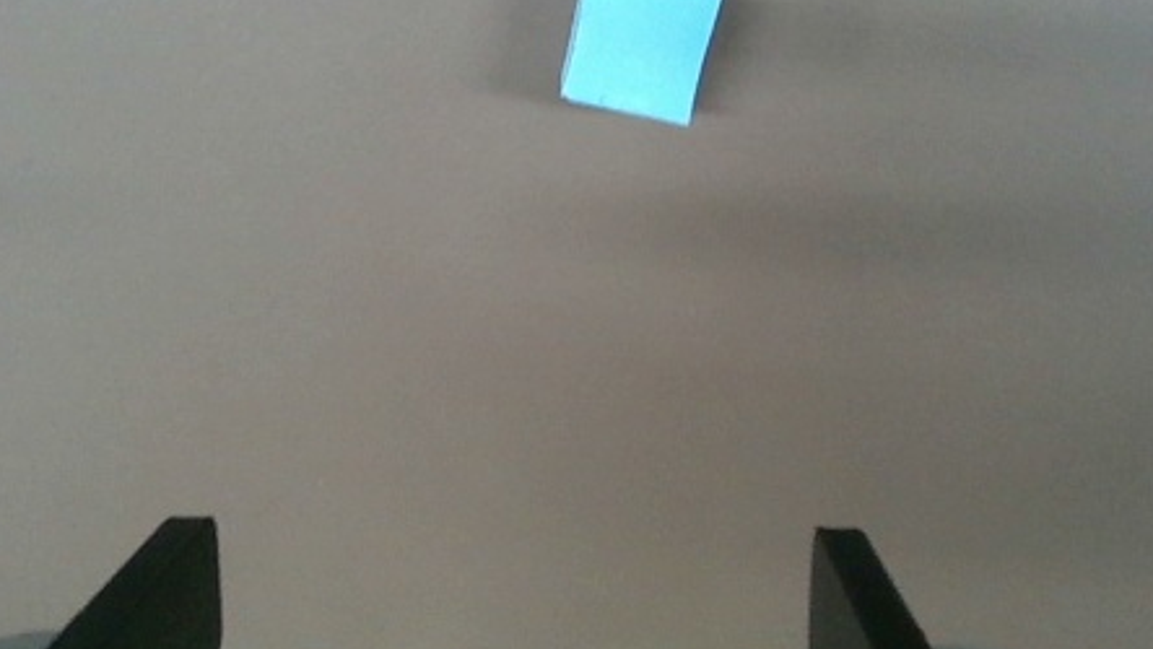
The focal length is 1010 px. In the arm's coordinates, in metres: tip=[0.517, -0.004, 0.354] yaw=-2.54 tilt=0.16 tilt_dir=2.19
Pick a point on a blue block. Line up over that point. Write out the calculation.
Blue block: pixel (642, 24)
Where the gripper would land: (555, 148)
Gap right in the picture ~ 0.041 m
Gap up in the picture ~ 0.067 m
Picture right, in the arm's axes = (cos(yaw), sin(yaw)) = (cos(-2.54), sin(-2.54)) = (-0.824, -0.566)
Picture up, in the arm's axes = (-sin(yaw), cos(yaw)) = (0.566, -0.824)
Move = gap right * picture right + gap up * picture up = 0.041 * (-0.824, -0.566) + 0.067 * (0.566, -0.824) = (0.004, -0.078) m
Target = tip + move = (0.517, -0.004) + (0.004, -0.078) = (0.521, -0.082) m
Distance to move = sqrt(0.004**2 + (-0.078)**2) = 0.078 m
Lined up before the move (within 0.02 m)? 0.078 >= 0.02, so no
